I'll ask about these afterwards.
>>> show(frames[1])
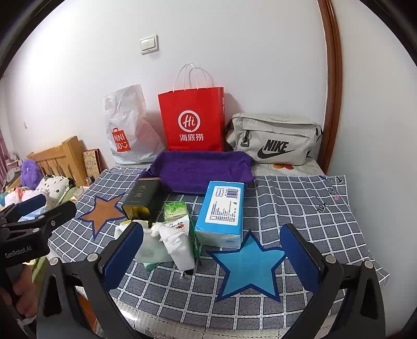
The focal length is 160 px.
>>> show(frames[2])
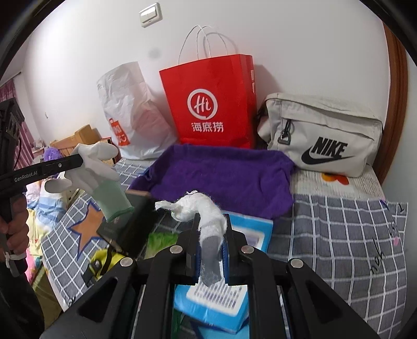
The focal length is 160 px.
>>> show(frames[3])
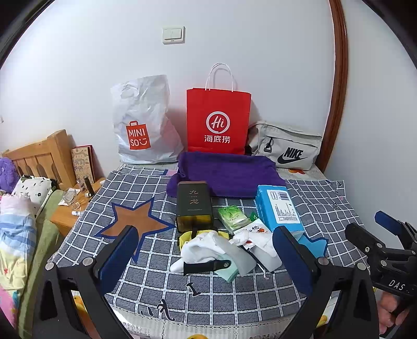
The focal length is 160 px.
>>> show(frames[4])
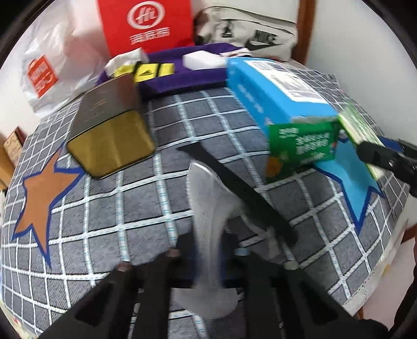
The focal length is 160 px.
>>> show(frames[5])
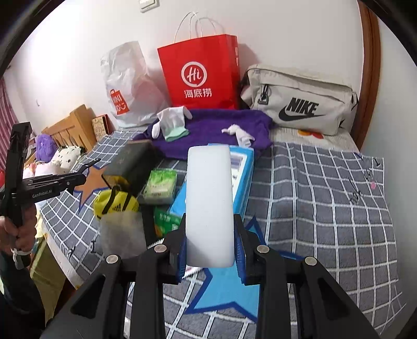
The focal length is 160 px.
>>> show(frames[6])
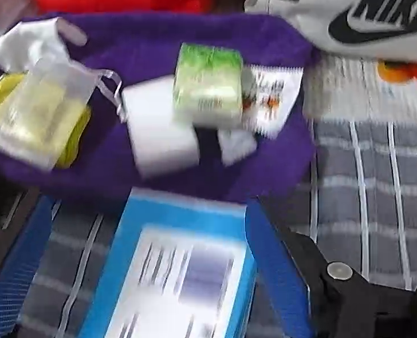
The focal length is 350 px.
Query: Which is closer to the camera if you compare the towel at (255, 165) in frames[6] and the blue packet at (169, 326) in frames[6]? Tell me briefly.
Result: The closer one is the blue packet.
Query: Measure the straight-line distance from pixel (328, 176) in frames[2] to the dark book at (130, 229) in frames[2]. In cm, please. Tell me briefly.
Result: That's roughly 45.3 centimeters.
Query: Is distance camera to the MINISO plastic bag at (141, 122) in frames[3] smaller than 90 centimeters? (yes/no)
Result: yes
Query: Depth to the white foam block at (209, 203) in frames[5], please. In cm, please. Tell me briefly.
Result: 10.4 centimeters from the camera.
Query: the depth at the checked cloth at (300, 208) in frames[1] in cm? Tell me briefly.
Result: 37.3 centimeters or so.
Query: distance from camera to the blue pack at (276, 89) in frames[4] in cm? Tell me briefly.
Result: Estimated at 13.4 centimeters.
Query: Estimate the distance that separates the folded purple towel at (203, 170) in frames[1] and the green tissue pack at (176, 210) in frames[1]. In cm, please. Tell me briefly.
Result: That's roughly 21.0 centimeters.
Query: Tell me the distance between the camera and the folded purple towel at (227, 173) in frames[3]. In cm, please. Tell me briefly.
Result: Around 55.8 centimeters.
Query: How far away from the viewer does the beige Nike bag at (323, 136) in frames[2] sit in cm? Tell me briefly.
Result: It's roughly 28.9 centimeters from the lens.
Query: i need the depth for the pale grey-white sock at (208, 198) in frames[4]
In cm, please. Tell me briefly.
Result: 10.9 centimeters from the camera.
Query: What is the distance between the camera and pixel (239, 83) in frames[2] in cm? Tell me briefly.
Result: Close to 31.4 centimeters.
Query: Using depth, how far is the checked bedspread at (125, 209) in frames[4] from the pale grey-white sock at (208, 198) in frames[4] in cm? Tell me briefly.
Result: It comes to 7.8 centimeters.
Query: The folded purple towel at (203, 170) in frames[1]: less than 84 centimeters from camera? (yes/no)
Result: yes
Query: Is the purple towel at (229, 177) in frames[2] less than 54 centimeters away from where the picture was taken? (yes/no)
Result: yes
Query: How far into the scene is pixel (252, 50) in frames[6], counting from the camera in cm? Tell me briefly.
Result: 33.6 centimeters from the camera.
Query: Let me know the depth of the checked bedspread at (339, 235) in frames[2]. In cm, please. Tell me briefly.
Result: Close to 21.4 centimeters.
